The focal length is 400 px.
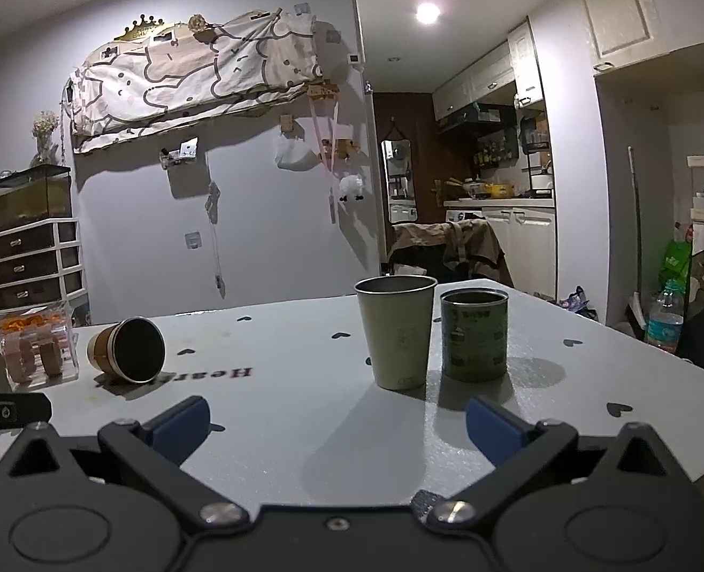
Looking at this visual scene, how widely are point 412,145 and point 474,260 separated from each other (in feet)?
7.738

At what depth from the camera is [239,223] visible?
1.348 metres

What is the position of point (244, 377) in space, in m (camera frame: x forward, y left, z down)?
(0.450, 0.126, 0.107)

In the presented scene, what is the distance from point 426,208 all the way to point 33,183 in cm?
311.4

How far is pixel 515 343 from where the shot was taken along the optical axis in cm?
47.0

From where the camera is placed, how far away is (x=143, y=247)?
1.304 m

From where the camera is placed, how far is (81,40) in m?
1.100

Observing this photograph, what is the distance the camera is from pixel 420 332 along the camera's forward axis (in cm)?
37.5

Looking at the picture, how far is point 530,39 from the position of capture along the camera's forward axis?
1.744m

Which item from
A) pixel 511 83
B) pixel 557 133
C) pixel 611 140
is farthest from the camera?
pixel 511 83

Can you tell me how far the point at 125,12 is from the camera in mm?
1114

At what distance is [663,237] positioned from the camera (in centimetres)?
152.8

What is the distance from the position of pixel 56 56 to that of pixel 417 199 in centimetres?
304.7

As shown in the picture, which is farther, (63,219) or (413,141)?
(413,141)

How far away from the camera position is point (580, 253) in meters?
1.743

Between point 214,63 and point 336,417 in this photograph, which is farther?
point 214,63

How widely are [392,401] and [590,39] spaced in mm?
1827

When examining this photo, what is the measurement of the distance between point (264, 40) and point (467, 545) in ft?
5.006

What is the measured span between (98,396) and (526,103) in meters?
2.399

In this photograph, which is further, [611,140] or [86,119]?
[611,140]

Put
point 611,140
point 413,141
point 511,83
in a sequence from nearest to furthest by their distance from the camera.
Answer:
point 611,140 → point 511,83 → point 413,141

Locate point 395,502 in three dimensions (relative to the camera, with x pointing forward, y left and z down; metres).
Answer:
(0.227, -0.028, 0.138)

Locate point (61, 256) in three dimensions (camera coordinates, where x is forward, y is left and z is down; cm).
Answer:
(109.9, 99.4, -11.0)
